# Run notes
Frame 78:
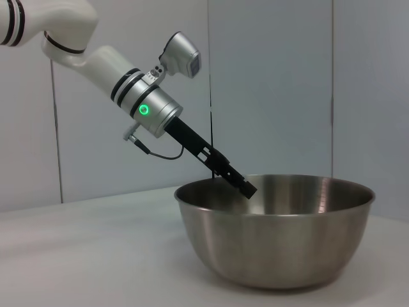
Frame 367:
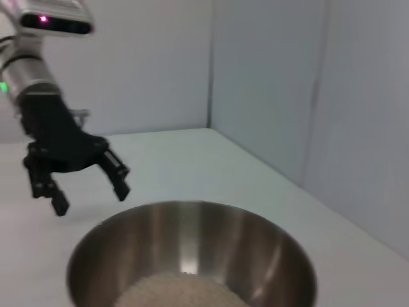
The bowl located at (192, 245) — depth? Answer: 47 centimeters
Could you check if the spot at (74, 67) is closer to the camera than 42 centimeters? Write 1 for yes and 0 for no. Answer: 0
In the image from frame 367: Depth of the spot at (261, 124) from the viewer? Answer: 82 centimeters
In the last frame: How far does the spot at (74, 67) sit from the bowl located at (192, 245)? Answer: 56 centimeters
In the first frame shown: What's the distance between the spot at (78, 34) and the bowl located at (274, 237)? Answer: 35 centimeters
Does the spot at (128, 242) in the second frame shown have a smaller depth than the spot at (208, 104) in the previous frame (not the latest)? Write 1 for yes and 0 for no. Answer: 1
